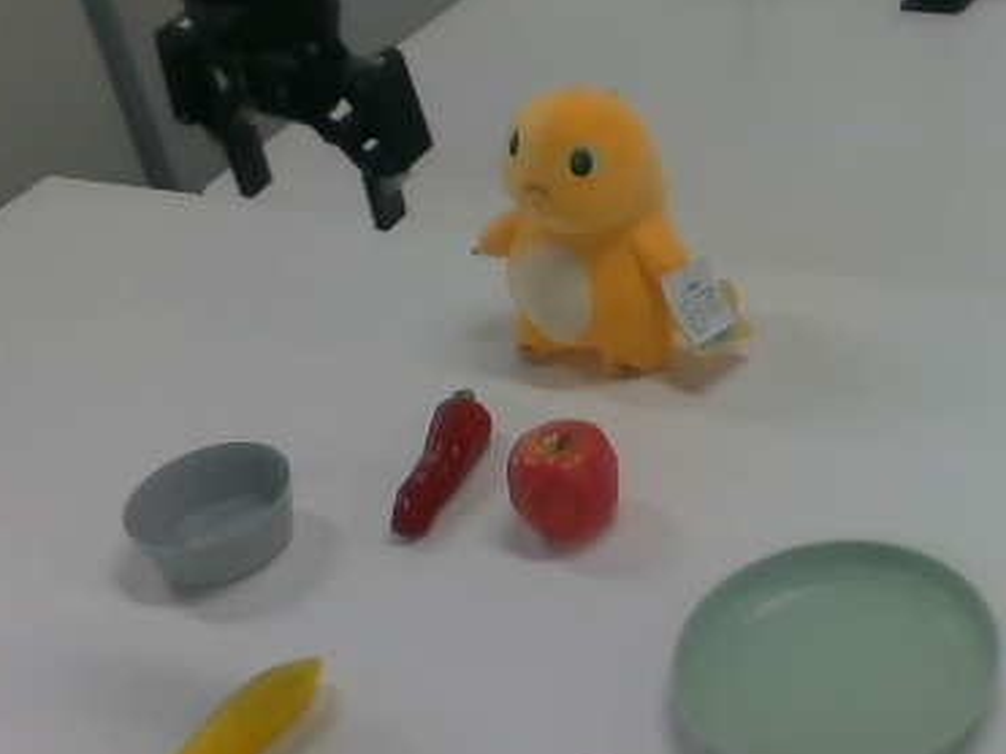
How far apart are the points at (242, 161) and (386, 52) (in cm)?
13.4
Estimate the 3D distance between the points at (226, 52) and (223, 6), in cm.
2.6
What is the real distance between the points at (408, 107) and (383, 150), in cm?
2.6
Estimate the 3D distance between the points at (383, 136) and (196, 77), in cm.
12.7
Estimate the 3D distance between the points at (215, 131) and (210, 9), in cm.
11.1
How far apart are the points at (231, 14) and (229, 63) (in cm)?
6.5
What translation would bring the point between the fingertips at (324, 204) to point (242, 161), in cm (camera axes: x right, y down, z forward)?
-4.4, -2.4, -0.3
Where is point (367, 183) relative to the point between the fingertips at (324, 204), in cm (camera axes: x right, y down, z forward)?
3.3, -0.8, -4.6
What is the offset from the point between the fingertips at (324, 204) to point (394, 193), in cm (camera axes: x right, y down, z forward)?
4.6, -0.3, -3.8
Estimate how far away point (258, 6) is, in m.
0.796
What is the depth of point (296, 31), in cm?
81.1
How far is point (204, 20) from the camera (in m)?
0.807
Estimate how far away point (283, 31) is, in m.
0.807
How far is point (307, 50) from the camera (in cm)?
82.9
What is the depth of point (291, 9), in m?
0.804
